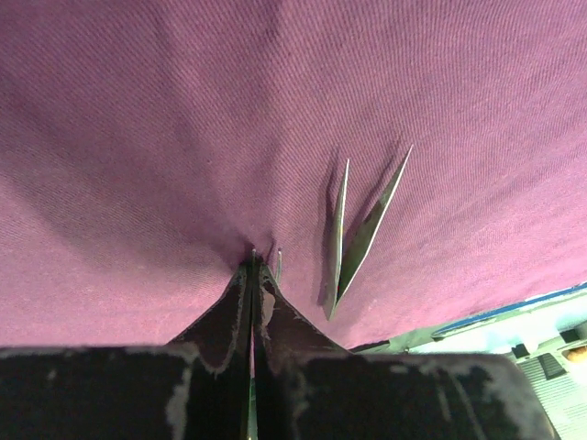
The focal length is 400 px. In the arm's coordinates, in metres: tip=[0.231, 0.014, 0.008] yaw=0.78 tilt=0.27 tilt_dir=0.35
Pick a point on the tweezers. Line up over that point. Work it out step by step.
Tweezers: pixel (363, 236)
Spot straight below the gripper: (252, 270)
Error right in the image ≈ 0.039 m
Error up in the image ≈ 0.016 m
Image right, in the arm's axes = (cos(yaw), sin(yaw)) = (cos(0.78), sin(0.78)) = (0.711, 0.703)
Image up, in the arm's axes = (-sin(yaw), cos(yaw)) = (-0.703, 0.711)
Move = error right · image right + error up · image up = 0.039 · (0.711, 0.703) + 0.016 · (-0.703, 0.711) = (0.016, 0.039) m
Goal = tip + move = (0.231, 0.014) + (0.016, 0.039) = (0.247, 0.053) m
Length of the move = √(0.016² + 0.039²) = 0.042 m
Lined up before moving (within 0.02 m)? 0.042 ≥ 0.02, so no
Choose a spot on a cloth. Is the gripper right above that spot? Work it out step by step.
Cloth: pixel (109, 141)
Spot straight below the gripper: (252, 270)
Error right in the image ≈ -0.029 m
Error up in the image ≈ 0.079 m
Image right, in the arm's axes = (cos(yaw), sin(yaw)) = (cos(0.78), sin(0.78)) = (0.711, 0.703)
Image up, in the arm's axes = (-sin(yaw), cos(yaw)) = (-0.703, 0.711)
Move = error right · image right + error up · image up = -0.029 · (0.711, 0.703) + 0.079 · (-0.703, 0.711) = (-0.076, 0.036) m
Goal = tip + move = (0.231, 0.014) + (-0.076, 0.036) = (0.155, 0.050) m
Length of the move = √((-0.076)² + 0.036²) = 0.084 m
Lined up (within 0.02 m)? 0.084 ≥ 0.02, so no
